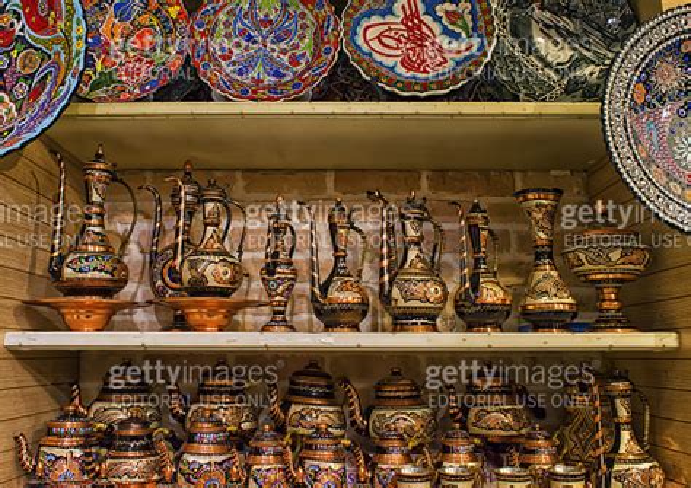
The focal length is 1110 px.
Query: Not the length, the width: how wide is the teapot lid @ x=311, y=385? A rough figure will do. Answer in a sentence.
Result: To grasp the teapot lid @ x=311, y=385, the gripper must open about 0.1 meters.
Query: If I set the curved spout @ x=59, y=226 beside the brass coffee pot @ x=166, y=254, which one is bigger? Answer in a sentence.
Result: When sizing up the curved spout @ x=59, y=226 and the brass coffee pot @ x=166, y=254, the larger one is the brass coffee pot.
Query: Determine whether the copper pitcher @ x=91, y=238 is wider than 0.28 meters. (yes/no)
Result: No.
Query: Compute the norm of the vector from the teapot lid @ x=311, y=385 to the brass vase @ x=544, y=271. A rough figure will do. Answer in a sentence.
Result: The teapot lid @ x=311, y=385 and the brass vase @ x=544, y=271 sit about 0.5 meters from each other.
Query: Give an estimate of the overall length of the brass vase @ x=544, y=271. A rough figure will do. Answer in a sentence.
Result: The physical length of the brass vase @ x=544, y=271 comes to roughly 0.3 meters.
